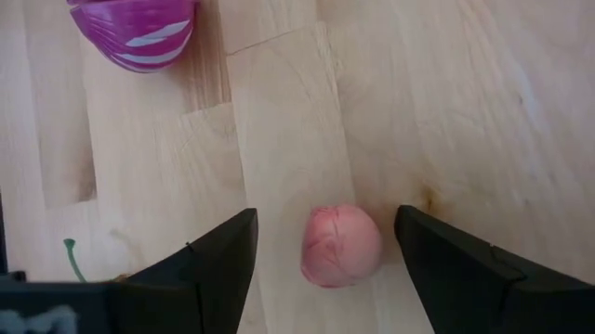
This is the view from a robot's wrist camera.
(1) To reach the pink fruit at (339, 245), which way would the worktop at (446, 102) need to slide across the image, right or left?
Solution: Left
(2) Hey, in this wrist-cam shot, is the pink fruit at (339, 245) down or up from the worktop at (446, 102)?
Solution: Down
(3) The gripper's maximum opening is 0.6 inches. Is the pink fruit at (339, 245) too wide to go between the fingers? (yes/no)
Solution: Yes
